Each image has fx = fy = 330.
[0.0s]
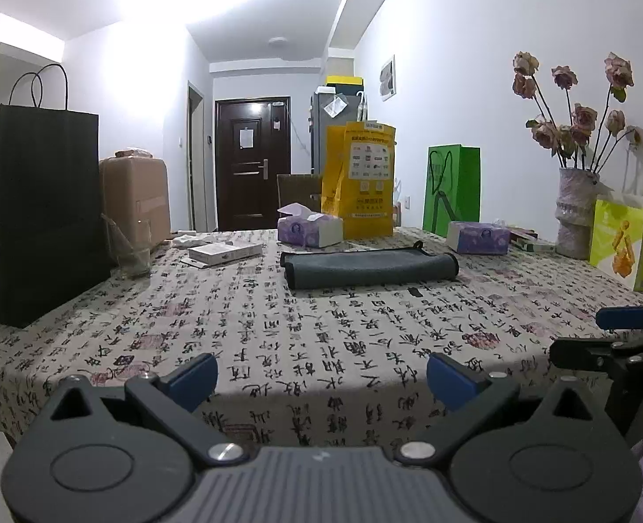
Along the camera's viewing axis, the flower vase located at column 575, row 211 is 65.5 centimetres out.
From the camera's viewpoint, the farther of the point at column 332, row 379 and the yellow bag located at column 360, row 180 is the yellow bag located at column 360, row 180.
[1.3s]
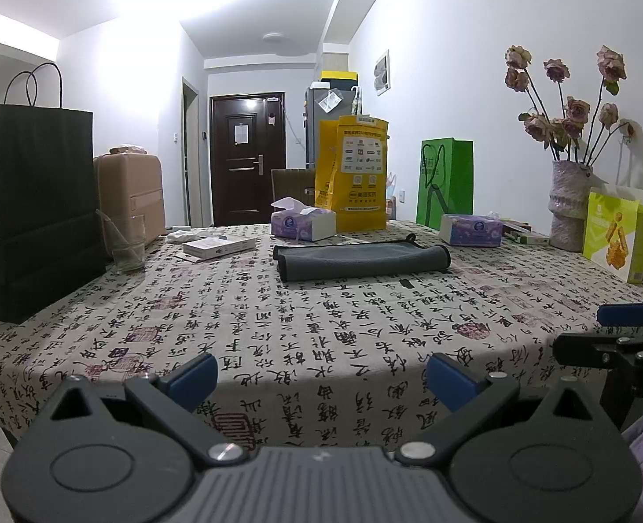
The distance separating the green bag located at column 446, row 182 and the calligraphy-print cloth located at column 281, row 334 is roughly 71.5 centimetres.
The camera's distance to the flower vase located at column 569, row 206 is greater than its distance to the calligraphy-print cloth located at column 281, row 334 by 32.5 centimetres.
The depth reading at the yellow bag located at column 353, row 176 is 81.2 centimetres.
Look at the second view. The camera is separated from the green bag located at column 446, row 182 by 85.9 centimetres.
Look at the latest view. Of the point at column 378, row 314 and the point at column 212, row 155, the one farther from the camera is the point at column 212, row 155.
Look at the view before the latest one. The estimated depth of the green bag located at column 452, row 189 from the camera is 85.6 centimetres.
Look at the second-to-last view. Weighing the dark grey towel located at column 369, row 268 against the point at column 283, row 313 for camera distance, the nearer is the point at column 283, row 313.
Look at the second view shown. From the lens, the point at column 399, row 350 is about 30.4 centimetres away.
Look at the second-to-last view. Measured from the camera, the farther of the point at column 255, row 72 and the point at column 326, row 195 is the point at column 255, row 72.
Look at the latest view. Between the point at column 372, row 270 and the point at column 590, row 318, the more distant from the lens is the point at column 372, row 270.
